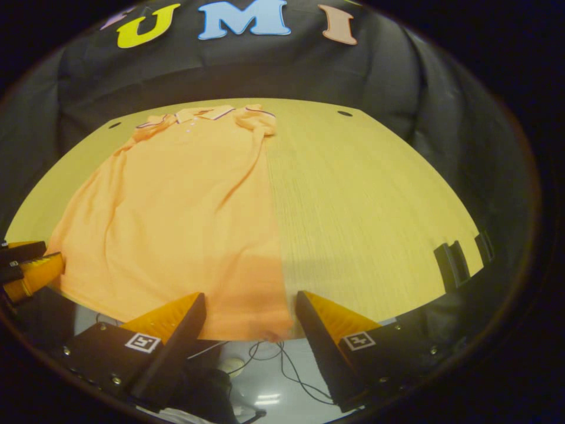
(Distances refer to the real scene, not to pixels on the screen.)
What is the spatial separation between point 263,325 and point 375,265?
0.135m

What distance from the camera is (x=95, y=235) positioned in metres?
0.144

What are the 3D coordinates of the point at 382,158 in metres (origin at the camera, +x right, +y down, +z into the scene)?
(0.220, -0.128, 0.351)

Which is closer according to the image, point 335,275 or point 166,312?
point 166,312

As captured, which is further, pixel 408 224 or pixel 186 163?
pixel 186 163

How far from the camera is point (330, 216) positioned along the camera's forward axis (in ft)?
0.730

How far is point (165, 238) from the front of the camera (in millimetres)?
169

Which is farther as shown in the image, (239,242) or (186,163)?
(186,163)

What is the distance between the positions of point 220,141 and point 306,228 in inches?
9.50

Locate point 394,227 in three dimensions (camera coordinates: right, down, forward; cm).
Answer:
(15.5, 2.2, 22.6)

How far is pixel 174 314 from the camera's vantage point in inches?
3.56

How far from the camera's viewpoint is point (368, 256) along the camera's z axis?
0.191 metres

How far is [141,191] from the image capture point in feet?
0.675

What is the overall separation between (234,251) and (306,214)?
9.6cm

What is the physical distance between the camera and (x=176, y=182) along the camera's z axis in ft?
0.741

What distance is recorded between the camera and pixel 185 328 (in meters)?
0.080

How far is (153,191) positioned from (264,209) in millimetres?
154
